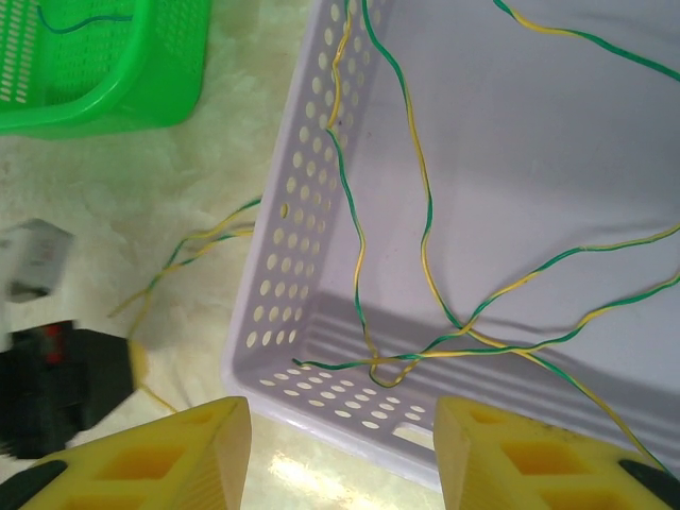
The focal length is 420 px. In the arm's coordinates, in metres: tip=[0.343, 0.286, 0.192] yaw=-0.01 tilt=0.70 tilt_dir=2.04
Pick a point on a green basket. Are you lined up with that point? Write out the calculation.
Green basket: at (109, 77)
Going straight down, the gripper lands at: (445, 360)
Error right in the picture ~ -0.180 m
Error up in the picture ~ 0.171 m
Picture right, in the arm's axes = (cos(yaw), sin(yaw)) = (cos(-0.01), sin(-0.01)) = (1.000, -0.010)
Picture up, in the arm's axes = (-sin(yaw), cos(yaw)) = (0.010, 1.000)
Move = error right * picture right + error up * picture up = -0.180 * (1.000, -0.010) + 0.171 * (0.010, 1.000) = (-0.178, 0.173) m
Goal = tip + move = (0.343, 0.286) + (-0.178, 0.173) = (0.165, 0.459) m
Distance to move = sqrt((-0.178)**2 + 0.173**2) = 0.248 m
Lined up (within 0.02 m)? 0.248 >= 0.02, so no
